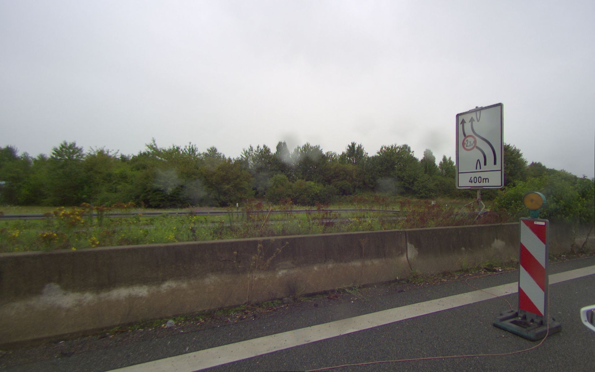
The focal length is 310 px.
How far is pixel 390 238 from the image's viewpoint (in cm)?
522

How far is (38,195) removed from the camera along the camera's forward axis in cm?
3718

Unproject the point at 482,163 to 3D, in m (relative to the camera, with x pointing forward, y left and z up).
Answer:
(7.86, -4.70, 0.60)

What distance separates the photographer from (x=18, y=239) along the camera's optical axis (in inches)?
150

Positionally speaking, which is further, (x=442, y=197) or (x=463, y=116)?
(x=442, y=197)

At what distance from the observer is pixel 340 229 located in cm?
513

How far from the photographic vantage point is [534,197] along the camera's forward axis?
772 cm

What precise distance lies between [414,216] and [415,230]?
36.0 inches

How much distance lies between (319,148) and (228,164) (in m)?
31.4

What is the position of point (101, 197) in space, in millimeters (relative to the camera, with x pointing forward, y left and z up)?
(33638, 21905, -1020)

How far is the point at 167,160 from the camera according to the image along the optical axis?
3719cm

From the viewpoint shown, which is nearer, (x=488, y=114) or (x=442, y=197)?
(x=488, y=114)

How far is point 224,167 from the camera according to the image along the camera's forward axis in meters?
36.0

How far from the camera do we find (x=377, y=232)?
16.6 feet

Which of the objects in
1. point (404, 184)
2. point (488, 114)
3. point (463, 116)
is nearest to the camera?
point (488, 114)

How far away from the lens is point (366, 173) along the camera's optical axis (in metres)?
61.9

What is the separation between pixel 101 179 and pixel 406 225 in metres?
38.8

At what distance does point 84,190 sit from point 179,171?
12267 millimetres

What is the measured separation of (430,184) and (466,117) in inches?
2148

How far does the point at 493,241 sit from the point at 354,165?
6150 cm

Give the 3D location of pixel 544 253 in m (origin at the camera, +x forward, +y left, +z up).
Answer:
(7.04, -5.65, -1.45)

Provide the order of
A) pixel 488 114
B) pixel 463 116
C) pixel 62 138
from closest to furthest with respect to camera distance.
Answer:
pixel 488 114 < pixel 463 116 < pixel 62 138

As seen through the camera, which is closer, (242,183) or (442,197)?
(242,183)
